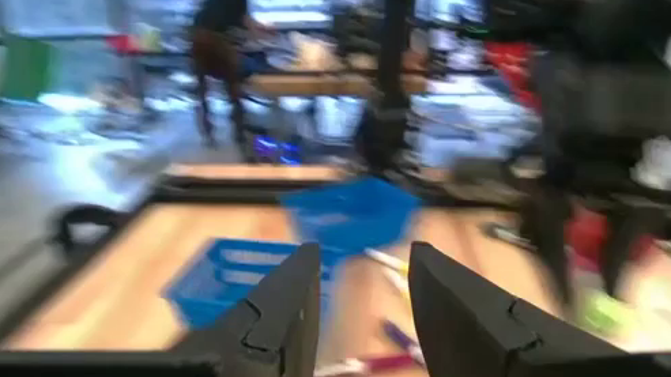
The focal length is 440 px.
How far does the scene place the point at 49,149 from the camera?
4016 millimetres

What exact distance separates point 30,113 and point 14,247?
2.693 m

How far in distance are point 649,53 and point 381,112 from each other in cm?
37.9

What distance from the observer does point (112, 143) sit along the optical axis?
159.70 inches

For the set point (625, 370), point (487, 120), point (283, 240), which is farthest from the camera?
point (487, 120)

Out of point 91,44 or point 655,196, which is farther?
point 91,44

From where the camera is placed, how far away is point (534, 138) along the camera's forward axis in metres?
0.299

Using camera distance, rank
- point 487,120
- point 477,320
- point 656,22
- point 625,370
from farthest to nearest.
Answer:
point 487,120, point 656,22, point 477,320, point 625,370

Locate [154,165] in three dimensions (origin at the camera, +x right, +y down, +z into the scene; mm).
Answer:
(-1485, -189, 3576)

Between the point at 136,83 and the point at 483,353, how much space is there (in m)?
5.040

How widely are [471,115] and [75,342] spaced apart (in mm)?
3441

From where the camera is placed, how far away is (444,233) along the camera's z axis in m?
0.615

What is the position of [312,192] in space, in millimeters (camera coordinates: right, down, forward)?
(-32, 6, 606)

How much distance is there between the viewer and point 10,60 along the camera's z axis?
438.3cm

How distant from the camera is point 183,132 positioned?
4.244 meters

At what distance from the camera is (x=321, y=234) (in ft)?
1.721

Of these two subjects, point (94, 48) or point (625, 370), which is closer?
point (625, 370)

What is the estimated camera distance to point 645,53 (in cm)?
26.5

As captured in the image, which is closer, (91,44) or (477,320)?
(477,320)

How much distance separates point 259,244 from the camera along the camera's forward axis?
0.482 metres

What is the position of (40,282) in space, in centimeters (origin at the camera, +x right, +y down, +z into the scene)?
(-33.5, 10.6, 48.8)

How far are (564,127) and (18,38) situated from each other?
215.87 inches

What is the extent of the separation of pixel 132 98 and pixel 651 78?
16.384 ft
